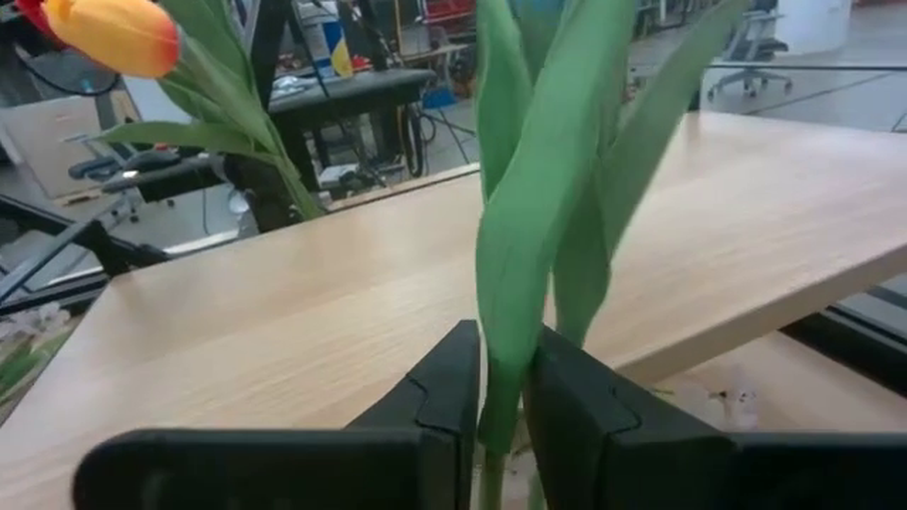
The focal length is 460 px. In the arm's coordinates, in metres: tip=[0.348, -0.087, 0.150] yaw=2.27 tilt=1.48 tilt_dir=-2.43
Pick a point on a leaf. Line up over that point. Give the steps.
Leaf: pixel (546, 177)
Spot straight below the gripper: (507, 403)
Gap right in the picture ≈ 0.012 m
Gap up in the picture ≈ -0.007 m, ignoring height (the point only appears above the landing spot because of the viewpoint)
Picture right, in the arm's axes = (cos(yaw), sin(yaw)) = (cos(2.27), sin(2.27)) = (-0.644, 0.765)
Picture up, in the arm's axes = (-sin(yaw), cos(yaw)) = (-0.765, -0.644)
Move = gap right * picture right + gap up * picture up = 0.012 * (-0.644, 0.765) + (-0.007) * (-0.765, -0.644) = (-0.002, 0.014) m
New position = tip + move = (0.348, -0.087) + (-0.002, 0.014) = (0.346, -0.073) m
Distance to move = sqrt((-0.002)^2 + 0.014^2) = 0.014 m
Already lined up (within 0.02 m)? 0.014 < 0.02, so yes
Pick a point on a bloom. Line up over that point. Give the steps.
Bloom: pixel (121, 30)
Spot straight below the gripper: (507, 403)
Gap right in the picture ≈ -0.127 m
Gap up in the picture ≈ 0.103 m
Picture right, in the arm's axes = (cos(yaw), sin(yaw)) = (cos(2.27), sin(2.27)) = (-0.644, 0.765)
Picture up, in the arm's axes = (-sin(yaw), cos(yaw)) = (-0.765, -0.644)
Move = gap right * picture right + gap up * picture up = -0.127 * (-0.644, 0.765) + 0.103 * (-0.765, -0.644) = (0.003, -0.163) m
New position = tip + move = (0.348, -0.087) + (0.003, -0.163) = (0.351, -0.250) m
Distance to move = sqrt(0.003^2 + (-0.163)^2) = 0.163 m
Already lined up (within 0.02 m)? 0.163 >= 0.02, so no
